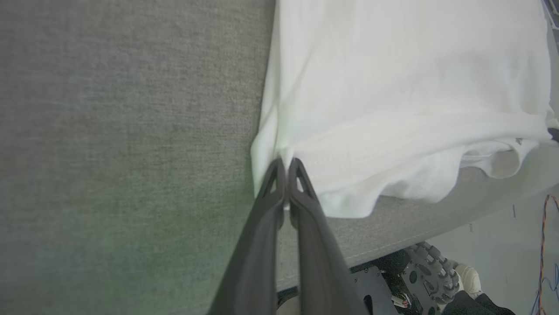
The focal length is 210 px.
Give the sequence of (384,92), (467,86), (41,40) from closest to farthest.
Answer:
1. (41,40)
2. (384,92)
3. (467,86)

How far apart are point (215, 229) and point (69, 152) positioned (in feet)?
0.232

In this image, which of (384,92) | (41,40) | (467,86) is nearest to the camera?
(41,40)

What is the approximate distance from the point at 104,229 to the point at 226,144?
0.213 ft

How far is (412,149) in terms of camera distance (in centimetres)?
15.6

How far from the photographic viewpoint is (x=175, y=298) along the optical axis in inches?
4.12

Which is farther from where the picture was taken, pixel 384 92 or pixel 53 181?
pixel 384 92

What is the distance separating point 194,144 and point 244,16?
0.231 ft

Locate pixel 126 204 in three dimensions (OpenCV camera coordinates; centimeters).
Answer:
(-6.6, 2.4, 9.2)

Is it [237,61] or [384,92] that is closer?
[237,61]

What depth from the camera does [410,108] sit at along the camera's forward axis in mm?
162

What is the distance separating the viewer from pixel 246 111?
0.113 m

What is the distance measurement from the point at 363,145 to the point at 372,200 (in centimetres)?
3.6

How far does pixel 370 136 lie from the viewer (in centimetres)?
14.4

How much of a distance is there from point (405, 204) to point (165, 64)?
20.2 centimetres

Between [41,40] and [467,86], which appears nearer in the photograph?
[41,40]

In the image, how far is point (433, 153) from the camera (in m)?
0.167

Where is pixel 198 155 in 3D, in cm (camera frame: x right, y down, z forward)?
(-3.8, 0.3, 10.4)

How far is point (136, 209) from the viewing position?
0.310 feet

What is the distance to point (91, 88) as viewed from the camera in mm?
85

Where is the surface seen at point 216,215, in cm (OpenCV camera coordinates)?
(-3.2, 3.4, 11.0)

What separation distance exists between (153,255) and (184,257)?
14mm

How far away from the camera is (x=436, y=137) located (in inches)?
6.55
